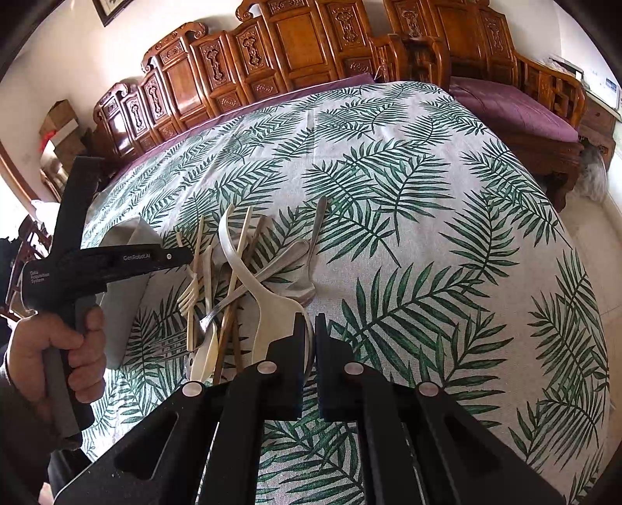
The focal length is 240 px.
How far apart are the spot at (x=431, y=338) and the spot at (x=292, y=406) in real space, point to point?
about 12.1 cm
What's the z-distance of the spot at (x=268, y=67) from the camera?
about 89.1 cm
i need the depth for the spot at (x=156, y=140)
about 121.3 cm
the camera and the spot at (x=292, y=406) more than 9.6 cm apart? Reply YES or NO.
NO
